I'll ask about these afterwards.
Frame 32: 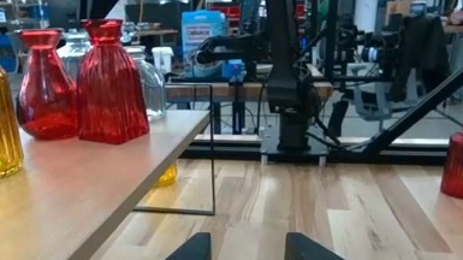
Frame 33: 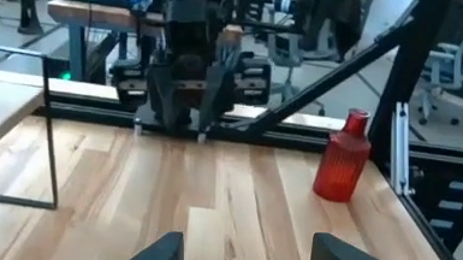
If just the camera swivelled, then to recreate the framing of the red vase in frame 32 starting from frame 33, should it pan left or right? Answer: Right.
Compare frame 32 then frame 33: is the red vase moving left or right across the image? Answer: Right.
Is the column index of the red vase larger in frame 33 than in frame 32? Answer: Yes.
